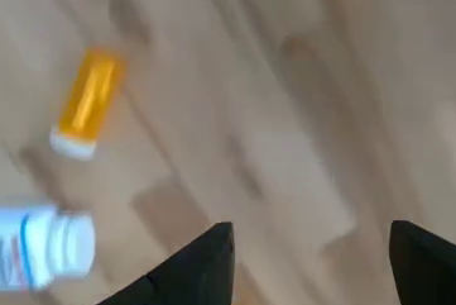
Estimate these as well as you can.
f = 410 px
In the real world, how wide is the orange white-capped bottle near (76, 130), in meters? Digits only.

0.022

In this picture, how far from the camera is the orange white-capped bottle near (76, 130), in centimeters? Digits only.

25.3

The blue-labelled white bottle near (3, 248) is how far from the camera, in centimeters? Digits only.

24.4

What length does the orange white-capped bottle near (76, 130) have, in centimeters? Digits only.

7.5

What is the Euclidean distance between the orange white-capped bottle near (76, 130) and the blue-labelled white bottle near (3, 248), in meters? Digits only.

0.082

